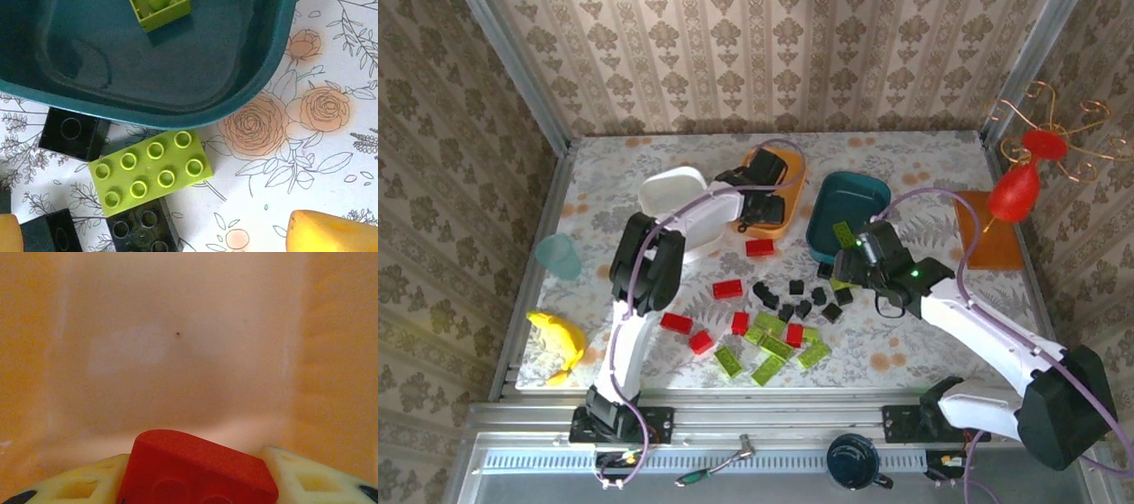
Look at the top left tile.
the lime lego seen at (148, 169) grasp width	3.2 centimeters
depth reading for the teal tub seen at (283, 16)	14.6 centimeters
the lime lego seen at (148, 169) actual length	6.3 centimeters
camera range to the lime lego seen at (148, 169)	19.2 centimeters
